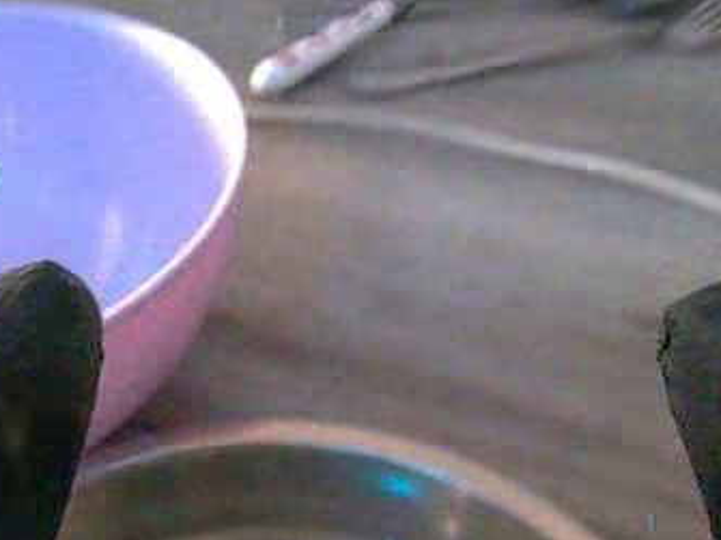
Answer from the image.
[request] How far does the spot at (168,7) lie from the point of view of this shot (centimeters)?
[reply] 37 centimeters.
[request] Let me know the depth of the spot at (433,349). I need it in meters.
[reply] 0.21 meters.
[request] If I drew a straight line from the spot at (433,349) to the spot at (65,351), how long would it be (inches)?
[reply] 5 inches.
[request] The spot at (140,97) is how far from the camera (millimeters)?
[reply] 199 millimeters.
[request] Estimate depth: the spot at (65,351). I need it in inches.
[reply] 3 inches.
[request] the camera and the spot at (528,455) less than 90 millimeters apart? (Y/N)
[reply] N.
